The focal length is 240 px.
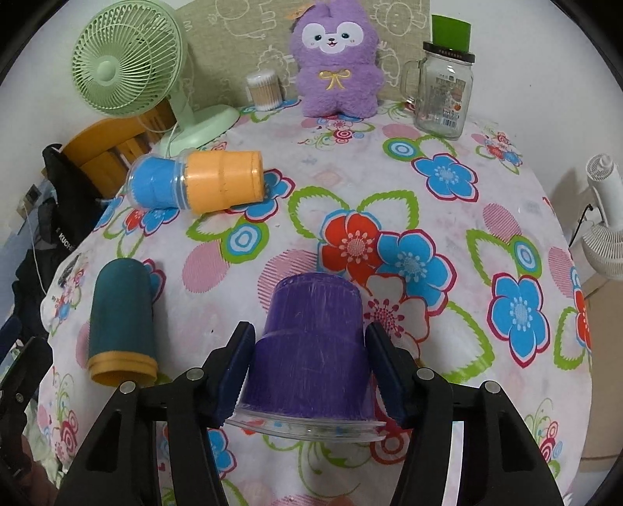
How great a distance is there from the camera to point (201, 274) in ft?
0.668

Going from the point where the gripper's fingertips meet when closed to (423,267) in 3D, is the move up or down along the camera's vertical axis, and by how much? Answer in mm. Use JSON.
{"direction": "up", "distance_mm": 36}

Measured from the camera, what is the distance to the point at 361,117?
12.28 inches

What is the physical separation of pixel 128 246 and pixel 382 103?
0.461m

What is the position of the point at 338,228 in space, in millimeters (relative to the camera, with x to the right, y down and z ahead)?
(25, -34, 209)

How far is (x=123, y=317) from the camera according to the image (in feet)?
0.456

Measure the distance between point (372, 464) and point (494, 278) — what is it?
0.175 meters

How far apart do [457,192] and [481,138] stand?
182 millimetres

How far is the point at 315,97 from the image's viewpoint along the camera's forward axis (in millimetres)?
294

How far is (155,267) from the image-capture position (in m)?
0.218

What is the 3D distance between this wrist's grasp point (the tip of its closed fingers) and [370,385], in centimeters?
4.7

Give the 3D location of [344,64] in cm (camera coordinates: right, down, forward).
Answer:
(4.8, -28.4, 24.4)

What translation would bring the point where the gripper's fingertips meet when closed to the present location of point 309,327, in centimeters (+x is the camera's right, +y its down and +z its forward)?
(-0.1, -1.1, -3.2)

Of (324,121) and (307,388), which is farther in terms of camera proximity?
(324,121)

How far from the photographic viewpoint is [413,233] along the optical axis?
195 millimetres

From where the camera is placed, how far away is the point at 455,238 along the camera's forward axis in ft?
0.613

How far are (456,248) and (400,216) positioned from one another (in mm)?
60

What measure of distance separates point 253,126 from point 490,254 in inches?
15.13

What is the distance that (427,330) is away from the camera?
6.02 inches

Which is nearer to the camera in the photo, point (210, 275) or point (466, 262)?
point (466, 262)

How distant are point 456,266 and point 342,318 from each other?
5.16 inches

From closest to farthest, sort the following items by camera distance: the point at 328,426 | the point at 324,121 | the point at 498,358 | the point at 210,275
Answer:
1. the point at 328,426
2. the point at 498,358
3. the point at 210,275
4. the point at 324,121

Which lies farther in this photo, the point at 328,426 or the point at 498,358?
the point at 498,358

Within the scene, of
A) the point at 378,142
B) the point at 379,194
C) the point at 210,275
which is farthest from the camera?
the point at 378,142

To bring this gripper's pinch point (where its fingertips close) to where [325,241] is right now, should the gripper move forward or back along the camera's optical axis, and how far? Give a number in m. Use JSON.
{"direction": "forward", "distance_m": 0.074}

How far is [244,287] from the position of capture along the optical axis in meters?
0.191

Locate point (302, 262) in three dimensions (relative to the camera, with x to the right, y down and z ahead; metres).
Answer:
(-0.006, -0.003, 0.196)
